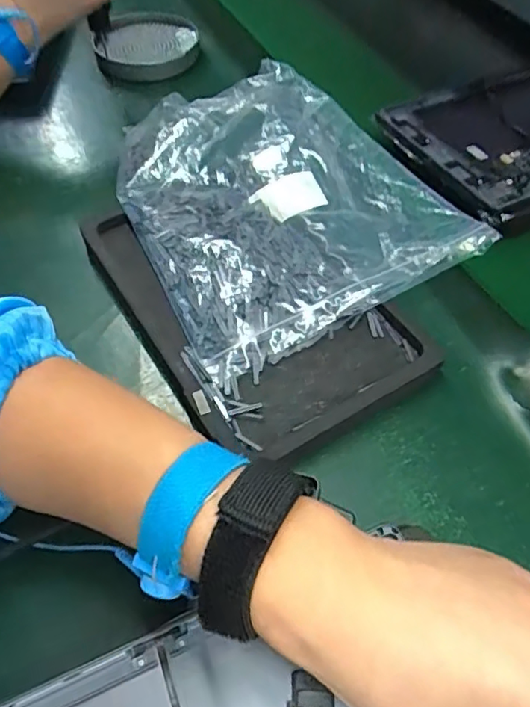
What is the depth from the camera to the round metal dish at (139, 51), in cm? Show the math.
Edge pixels: (93, 47), (199, 47)
Real size across the line of sight: about 11.8 cm
Apparent size = 199 - 93 = 106 px
Focal length: about 550 px
Depth = focal length * real size / apparent size = 550 * 11.8 / 106 = 61.2 cm
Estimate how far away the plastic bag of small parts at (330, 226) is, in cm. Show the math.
Edge pixels: (211, 381), (490, 226)
Real size across the line of sight: about 25.3 cm
Apparent size = sqrt((490 - 211)^2 + (381 - 226)^2) = 319 px
Depth = focal length * real size / apparent size = 550 * 25.3 / 319 = 43.6 cm
